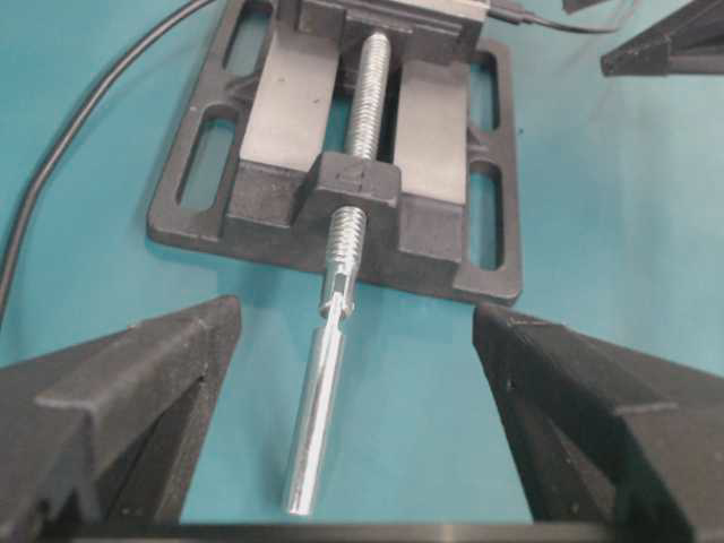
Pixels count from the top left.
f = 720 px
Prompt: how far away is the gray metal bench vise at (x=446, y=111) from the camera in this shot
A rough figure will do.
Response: 349 mm.

